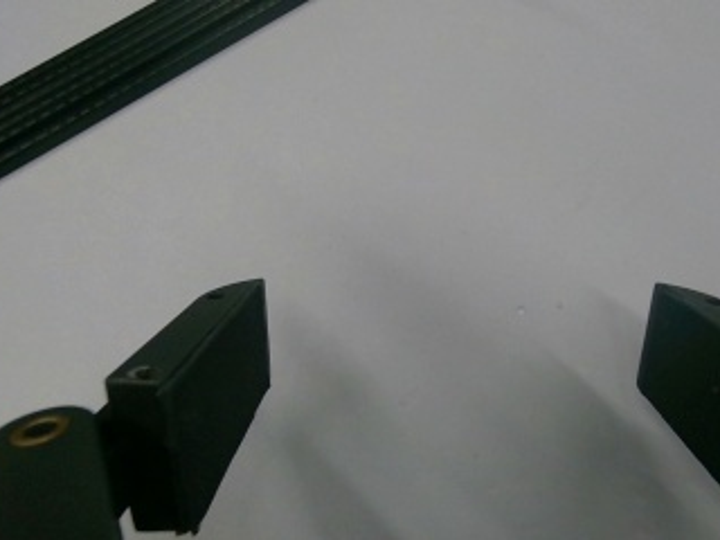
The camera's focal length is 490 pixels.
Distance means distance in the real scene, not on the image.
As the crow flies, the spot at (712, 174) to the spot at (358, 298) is 112 millimeters.
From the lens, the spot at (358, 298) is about 128 millimeters away.
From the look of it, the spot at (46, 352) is 129 millimeters from the camera.
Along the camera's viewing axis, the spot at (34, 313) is 134 millimeters out.
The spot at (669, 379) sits 80 millimeters from the camera.
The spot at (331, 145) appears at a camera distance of 155 millimeters.
